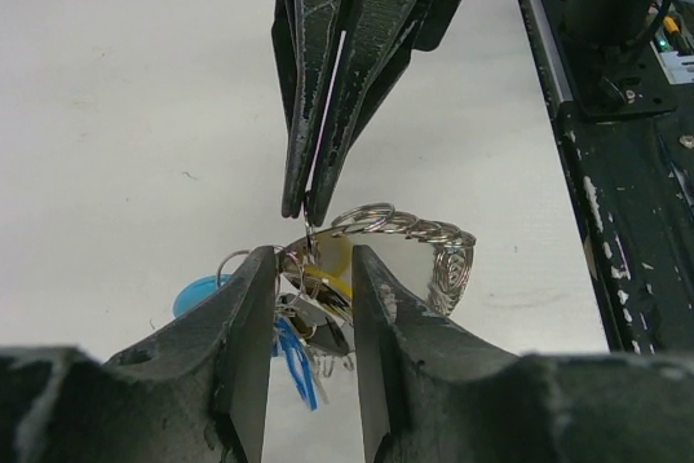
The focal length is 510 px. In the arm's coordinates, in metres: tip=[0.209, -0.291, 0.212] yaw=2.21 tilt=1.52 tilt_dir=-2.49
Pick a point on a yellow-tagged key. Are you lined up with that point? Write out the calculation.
Yellow-tagged key: pixel (332, 267)
Spot straight below the gripper: (322, 279)
Offset right in the picture ≈ 0.004 m
Offset up in the picture ≈ 0.003 m
Picture right, in the arm's axes = (cos(yaw), sin(yaw)) = (cos(2.21), sin(2.21)) = (-0.597, 0.803)
Picture up, in the arm's axes = (-sin(yaw), cos(yaw)) = (-0.803, -0.597)
Move = offset right × picture right + offset up × picture up = 0.004 × (-0.597, 0.803) + 0.003 × (-0.803, -0.597) = (-0.005, 0.001) m
Target = tip + move = (0.209, -0.291) + (-0.005, 0.001) = (0.204, -0.290) m
Length of the move = √((-0.005)² + 0.001²) = 0.005 m
Lined up (within 0.02 m)? 0.005 < 0.02, so yes
